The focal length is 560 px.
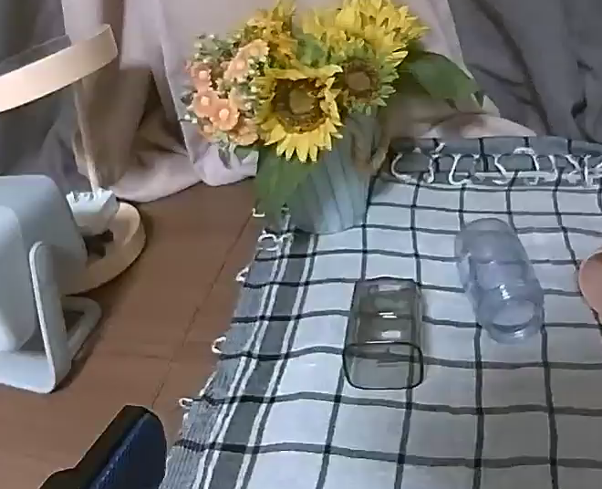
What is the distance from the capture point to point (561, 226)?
2.036 ft

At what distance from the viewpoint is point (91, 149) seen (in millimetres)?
789

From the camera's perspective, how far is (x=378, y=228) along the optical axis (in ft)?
2.227

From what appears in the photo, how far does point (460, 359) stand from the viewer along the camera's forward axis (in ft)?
1.586

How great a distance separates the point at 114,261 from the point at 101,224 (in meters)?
0.064

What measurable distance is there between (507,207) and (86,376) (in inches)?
21.13

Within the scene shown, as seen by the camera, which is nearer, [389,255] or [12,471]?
[12,471]

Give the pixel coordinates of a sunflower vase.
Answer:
[325, 171]

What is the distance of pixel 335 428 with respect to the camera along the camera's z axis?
1.465 feet

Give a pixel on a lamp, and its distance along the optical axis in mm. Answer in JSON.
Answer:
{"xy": [101, 216], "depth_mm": 719}

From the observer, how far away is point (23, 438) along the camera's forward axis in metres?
0.489

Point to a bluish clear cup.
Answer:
(498, 277)

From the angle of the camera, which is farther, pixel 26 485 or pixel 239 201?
pixel 239 201

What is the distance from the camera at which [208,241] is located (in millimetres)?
723

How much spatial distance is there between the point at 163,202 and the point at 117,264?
177 millimetres

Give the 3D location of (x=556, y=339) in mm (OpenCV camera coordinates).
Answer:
(236, 90, 477)

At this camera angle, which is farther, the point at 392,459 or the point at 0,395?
the point at 0,395

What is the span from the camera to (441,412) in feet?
1.440

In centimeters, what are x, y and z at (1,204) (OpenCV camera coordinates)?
(-29.9, -3.9, 49.7)

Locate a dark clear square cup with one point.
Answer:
(384, 335)

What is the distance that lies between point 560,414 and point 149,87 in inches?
28.36
